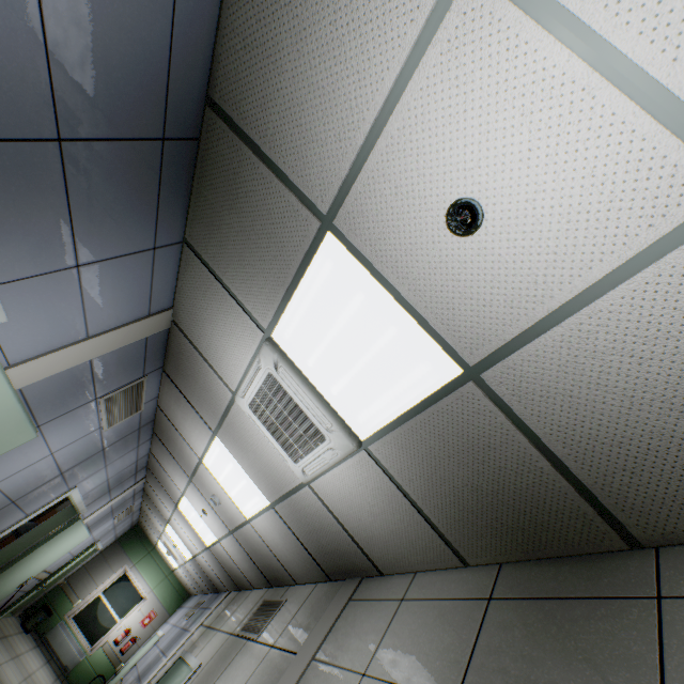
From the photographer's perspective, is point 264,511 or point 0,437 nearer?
point 0,437

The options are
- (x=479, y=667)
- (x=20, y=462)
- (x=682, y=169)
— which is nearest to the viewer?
(x=682, y=169)

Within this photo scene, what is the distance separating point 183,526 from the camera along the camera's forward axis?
23.5 ft

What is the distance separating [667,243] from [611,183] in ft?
0.78

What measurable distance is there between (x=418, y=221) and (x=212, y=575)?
8.87 m

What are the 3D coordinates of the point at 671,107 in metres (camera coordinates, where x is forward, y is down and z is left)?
(0.90, -0.61, -0.86)

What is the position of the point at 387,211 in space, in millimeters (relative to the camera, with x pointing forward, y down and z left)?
(1479, -566, -196)

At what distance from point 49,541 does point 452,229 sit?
7.98m

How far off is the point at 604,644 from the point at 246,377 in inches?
96.7

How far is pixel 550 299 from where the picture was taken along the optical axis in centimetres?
124

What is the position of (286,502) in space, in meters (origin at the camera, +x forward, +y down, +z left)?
(3.42, 1.61, 0.55)

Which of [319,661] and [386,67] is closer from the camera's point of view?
[386,67]

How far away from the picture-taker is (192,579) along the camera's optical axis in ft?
31.2

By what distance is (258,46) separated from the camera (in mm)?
1525

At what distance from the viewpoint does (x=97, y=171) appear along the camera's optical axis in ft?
5.78

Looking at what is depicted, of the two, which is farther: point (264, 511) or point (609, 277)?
point (264, 511)

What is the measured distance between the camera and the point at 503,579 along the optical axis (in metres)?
1.86

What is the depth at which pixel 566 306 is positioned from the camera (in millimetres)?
1230

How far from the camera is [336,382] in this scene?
85.5 inches

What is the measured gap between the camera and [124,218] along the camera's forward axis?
209 cm

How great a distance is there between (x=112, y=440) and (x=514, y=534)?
4931 mm

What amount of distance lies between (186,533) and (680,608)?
324 inches

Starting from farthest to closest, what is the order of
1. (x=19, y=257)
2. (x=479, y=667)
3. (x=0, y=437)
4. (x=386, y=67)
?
(x=0, y=437) > (x=19, y=257) > (x=479, y=667) > (x=386, y=67)
